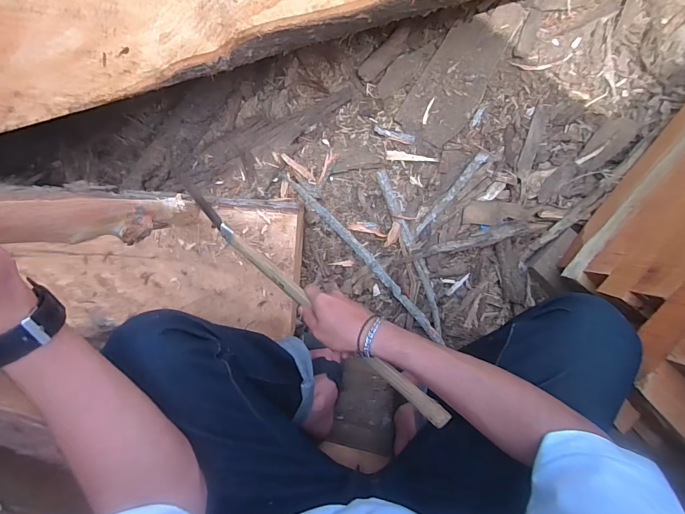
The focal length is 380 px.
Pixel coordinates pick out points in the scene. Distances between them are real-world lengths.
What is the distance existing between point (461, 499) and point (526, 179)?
0.700 meters

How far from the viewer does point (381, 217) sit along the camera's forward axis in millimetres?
912

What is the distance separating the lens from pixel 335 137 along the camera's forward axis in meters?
0.902

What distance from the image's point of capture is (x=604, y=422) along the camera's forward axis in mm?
435

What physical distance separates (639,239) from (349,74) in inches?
26.88

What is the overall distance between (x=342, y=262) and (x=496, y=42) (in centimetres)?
61.4

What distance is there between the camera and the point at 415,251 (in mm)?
915

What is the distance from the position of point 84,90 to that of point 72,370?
0.544m

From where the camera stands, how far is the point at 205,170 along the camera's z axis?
3.007ft

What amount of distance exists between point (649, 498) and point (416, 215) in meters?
0.674

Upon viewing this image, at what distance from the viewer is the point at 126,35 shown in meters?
0.601

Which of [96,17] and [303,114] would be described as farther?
[303,114]

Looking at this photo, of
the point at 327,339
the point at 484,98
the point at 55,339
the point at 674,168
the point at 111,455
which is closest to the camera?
the point at 55,339

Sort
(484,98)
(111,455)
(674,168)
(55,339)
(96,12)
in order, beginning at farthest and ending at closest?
(484,98) → (674,168) → (96,12) → (111,455) → (55,339)

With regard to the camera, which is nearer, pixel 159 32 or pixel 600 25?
pixel 159 32

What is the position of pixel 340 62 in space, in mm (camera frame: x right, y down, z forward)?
(-4, -460, 906)

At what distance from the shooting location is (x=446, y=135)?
0.893 metres

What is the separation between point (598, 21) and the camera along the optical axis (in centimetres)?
87.3

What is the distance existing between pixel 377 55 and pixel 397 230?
414 millimetres

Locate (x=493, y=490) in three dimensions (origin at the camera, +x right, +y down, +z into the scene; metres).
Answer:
(0.173, 0.267, 0.438)

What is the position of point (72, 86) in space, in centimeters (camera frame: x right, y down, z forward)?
(-44.3, -28.0, 62.8)

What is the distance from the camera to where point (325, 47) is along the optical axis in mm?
906

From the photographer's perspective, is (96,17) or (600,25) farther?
(600,25)
